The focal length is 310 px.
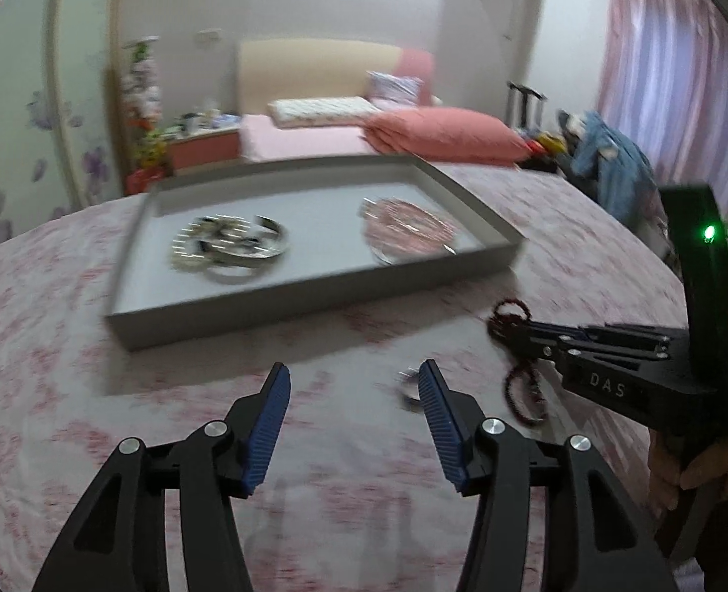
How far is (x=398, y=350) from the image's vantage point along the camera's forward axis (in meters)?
0.189

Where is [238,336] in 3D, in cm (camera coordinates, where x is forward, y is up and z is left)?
(18.2, -2.6, 7.9)

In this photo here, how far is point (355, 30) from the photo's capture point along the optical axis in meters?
1.599

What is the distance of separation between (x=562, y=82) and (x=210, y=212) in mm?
3117

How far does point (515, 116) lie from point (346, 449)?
114.37 inches

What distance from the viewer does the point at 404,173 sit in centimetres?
37.4

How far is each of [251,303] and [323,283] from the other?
1.76 inches

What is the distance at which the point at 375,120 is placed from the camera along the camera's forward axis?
1348mm

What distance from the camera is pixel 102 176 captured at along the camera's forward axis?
3.918 feet

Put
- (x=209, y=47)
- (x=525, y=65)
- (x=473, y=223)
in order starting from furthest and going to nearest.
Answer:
1. (x=525, y=65)
2. (x=209, y=47)
3. (x=473, y=223)

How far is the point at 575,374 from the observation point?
11.3cm

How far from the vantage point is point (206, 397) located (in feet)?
0.487

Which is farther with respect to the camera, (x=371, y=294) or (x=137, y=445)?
(x=371, y=294)

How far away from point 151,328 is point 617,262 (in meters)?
0.513

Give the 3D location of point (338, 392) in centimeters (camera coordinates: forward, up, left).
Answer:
(16.4, -5.3, 1.4)

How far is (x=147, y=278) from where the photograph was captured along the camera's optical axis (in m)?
0.205

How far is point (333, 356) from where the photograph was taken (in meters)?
0.181

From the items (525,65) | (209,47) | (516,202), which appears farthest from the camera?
(525,65)

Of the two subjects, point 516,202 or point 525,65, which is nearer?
point 516,202

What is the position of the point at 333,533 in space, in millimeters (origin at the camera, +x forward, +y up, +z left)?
(108, -107, 13)

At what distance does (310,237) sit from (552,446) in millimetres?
239

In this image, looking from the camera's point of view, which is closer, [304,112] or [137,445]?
[137,445]

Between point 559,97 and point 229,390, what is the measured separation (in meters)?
3.195
